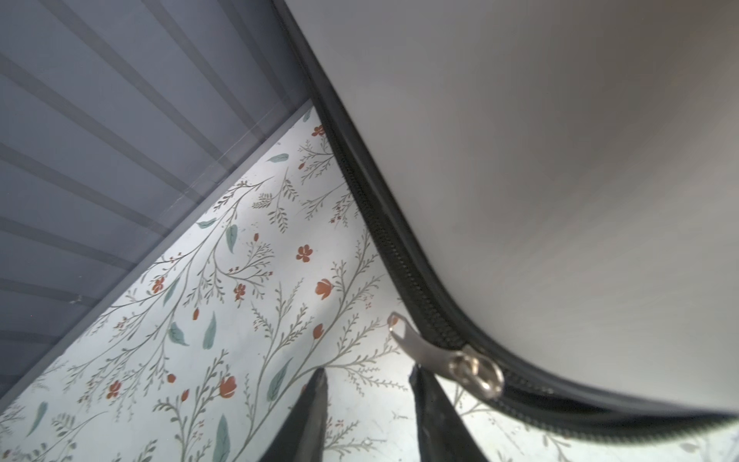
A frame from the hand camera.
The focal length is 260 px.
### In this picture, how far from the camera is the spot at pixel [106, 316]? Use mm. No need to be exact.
Depth: 283 mm.

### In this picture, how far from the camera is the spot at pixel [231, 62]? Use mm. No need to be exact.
Depth: 290 mm.

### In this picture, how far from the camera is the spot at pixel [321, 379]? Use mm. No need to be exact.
Depth: 85 mm.

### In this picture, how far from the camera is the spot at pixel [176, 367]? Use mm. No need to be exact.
Depth: 233 mm.

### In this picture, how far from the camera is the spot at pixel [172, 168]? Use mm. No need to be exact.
Depth: 305 mm.

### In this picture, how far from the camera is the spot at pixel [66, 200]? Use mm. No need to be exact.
Depth: 256 mm.

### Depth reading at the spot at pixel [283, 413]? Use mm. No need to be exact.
Approximately 191 mm.

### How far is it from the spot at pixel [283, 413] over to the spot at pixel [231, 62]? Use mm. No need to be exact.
Approximately 331 mm.

